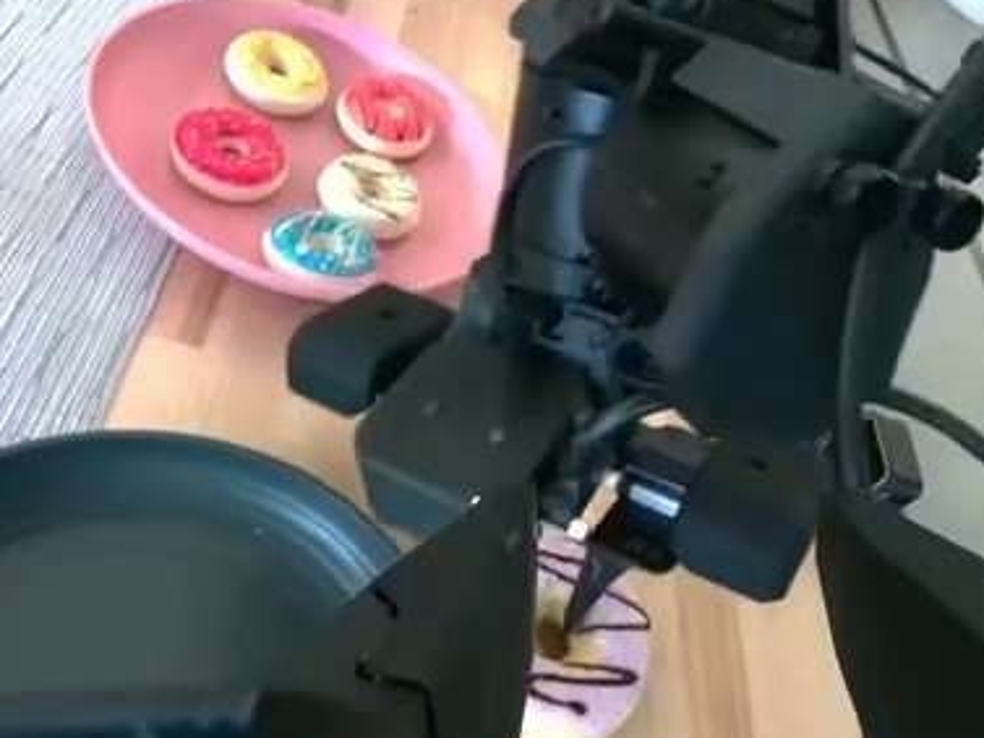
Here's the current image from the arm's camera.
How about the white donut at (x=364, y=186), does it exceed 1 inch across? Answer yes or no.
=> yes
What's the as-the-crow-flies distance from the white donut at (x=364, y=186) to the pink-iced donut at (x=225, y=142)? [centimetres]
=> 6.3 centimetres
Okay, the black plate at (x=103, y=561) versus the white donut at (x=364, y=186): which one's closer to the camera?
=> the black plate
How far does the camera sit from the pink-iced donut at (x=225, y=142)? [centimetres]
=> 38.4 centimetres
